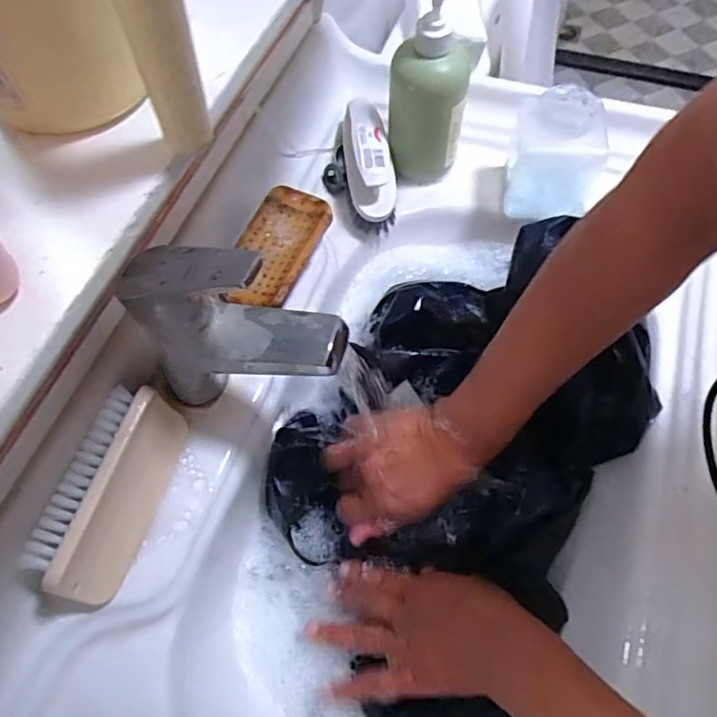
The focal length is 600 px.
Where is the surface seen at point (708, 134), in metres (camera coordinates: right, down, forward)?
(0.175, -0.112, 0.302)

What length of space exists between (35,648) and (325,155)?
48.9 centimetres

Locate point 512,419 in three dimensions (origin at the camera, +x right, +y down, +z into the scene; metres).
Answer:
(0.110, 0.044, 0.433)

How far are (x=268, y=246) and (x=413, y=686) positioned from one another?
1.164 feet

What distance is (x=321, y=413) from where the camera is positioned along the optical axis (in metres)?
0.551

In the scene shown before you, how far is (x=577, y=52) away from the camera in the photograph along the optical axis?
6.561ft

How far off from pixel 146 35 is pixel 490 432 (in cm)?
34.2

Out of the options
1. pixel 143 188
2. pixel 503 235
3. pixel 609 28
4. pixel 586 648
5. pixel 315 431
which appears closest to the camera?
pixel 143 188

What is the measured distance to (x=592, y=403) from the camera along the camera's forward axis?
52.1 centimetres

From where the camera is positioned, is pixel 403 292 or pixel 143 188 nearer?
pixel 143 188

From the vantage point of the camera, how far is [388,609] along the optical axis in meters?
0.461

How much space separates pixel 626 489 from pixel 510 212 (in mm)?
277

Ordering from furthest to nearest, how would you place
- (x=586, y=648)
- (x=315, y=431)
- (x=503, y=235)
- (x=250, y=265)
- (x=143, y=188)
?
(x=503, y=235), (x=315, y=431), (x=586, y=648), (x=250, y=265), (x=143, y=188)

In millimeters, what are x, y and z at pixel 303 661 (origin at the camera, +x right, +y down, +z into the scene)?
(-44, 241, 480)

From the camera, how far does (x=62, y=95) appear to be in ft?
0.705

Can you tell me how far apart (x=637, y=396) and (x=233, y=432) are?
33.5cm

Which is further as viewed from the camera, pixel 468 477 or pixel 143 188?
pixel 468 477

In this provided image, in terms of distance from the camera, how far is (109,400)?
41.6 centimetres

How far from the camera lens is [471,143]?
24.63 inches

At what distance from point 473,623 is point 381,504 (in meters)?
0.109

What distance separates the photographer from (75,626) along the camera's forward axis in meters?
0.402

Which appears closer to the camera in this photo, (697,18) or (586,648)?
(586,648)

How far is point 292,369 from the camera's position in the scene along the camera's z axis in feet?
1.254
